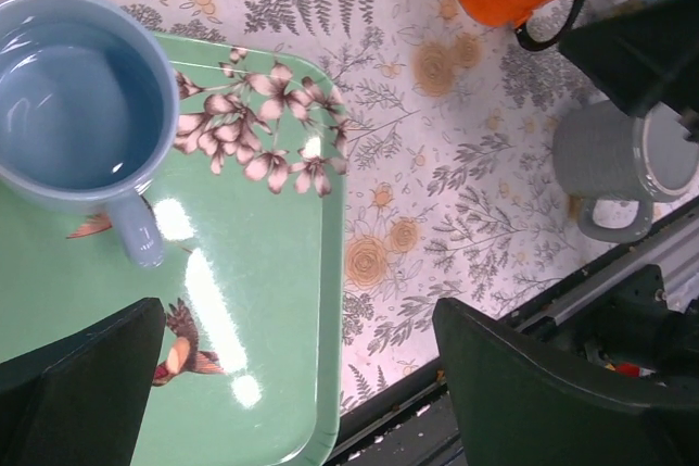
Prompt: Which of the image's two halves, right or left, should you print if you want the blue mug in the print?
Response: left

Prompt: Should someone behind the camera, looking the same way, grab the blue mug with their left or right hand if they want to reach across their body?
Response: right

